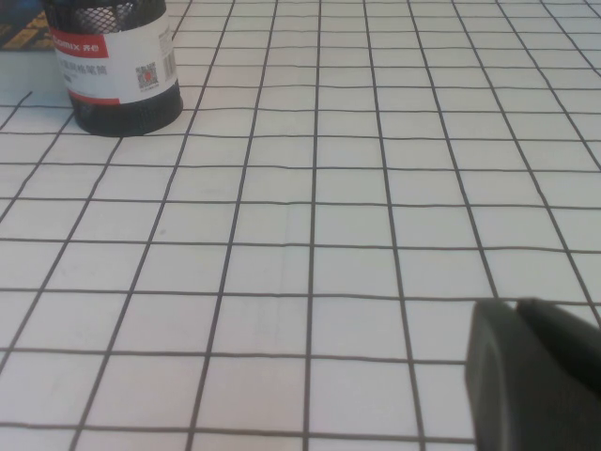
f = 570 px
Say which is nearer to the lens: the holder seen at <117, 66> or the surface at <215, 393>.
The surface at <215, 393>.
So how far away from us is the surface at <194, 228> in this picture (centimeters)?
It's 33.9 cm away.
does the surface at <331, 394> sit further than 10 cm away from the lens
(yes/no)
Yes
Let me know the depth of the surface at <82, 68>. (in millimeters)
Close to 385 mm.
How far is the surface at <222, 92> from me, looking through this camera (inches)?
Around 18.4 in.
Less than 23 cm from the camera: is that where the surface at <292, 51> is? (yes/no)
No
